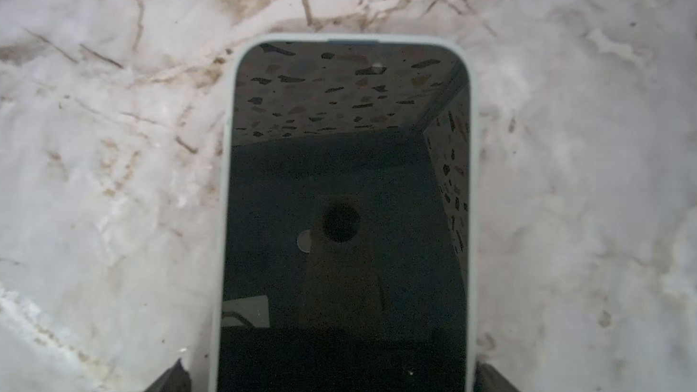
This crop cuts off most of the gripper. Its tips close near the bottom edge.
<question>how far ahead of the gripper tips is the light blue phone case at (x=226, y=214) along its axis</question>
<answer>2.2 centimeters</answer>
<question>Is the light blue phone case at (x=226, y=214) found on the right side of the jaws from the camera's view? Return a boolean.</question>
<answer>false</answer>
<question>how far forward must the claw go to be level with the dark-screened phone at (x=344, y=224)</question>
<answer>2.0 centimeters</answer>
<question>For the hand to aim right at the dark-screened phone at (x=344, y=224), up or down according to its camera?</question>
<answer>up</answer>
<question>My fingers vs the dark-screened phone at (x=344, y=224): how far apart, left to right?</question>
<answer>0.5 centimeters to the right</answer>
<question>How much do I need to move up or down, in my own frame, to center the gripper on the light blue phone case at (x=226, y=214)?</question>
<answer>4.1 centimeters up</answer>
